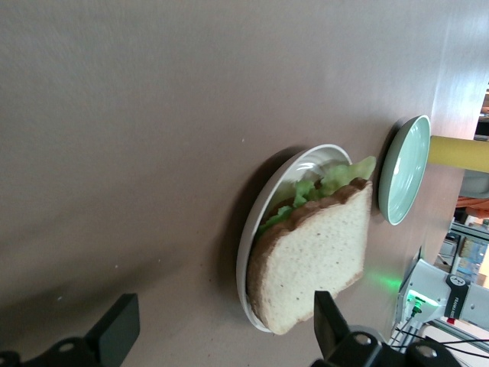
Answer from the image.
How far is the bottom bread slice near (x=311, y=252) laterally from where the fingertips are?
right 6.6 centimeters

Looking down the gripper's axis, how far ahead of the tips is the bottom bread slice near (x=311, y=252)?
9.1 centimeters

